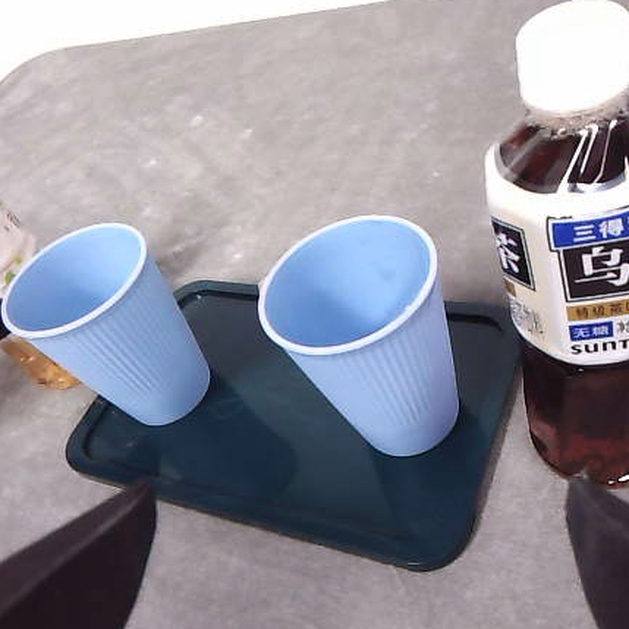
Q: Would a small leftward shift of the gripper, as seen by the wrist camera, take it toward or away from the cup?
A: toward
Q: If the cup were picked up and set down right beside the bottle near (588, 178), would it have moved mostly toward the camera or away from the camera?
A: toward the camera
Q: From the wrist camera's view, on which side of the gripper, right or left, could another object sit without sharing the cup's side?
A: right
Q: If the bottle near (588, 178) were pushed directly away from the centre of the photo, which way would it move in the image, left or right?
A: right
